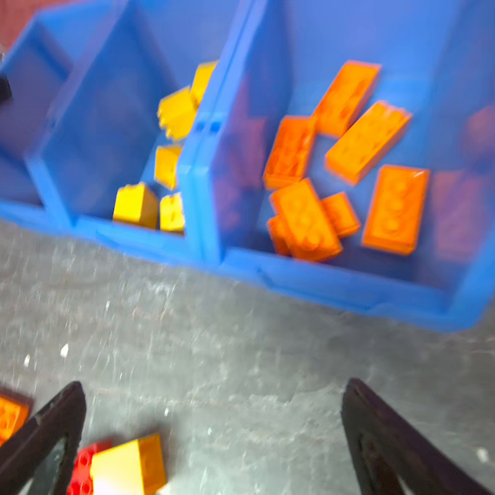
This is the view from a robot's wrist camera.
Input: Suppose the picture is drawn on a screen starting at its bottom row. Which shows up first, the yellow brick seen at column 128, row 470 or the orange brick seen at column 392, row 229?
Output: the yellow brick
Input: If the orange brick seen at column 392, row 229 had been mistakenly moved to exactly where the oblong orange lego seen at column 287, row 163 is, which way would it need to go back in the image, left or right?
Output: right
Input: If this photo were turned upside down, would the oblong orange lego seen at column 287, row 163 show up to the left or right of the yellow brick seen at column 128, row 470?
Output: left
Input: Cutting a strip off one side of this photo to lose the orange brick seen at column 392, row 229 but keep the yellow brick seen at column 128, row 470, which side should I cut, left or right?
Output: right
Input: If the photo were a map with north at the top, would the oblong orange lego seen at column 287, row 163 be south of the yellow brick seen at column 128, row 470?
Output: no
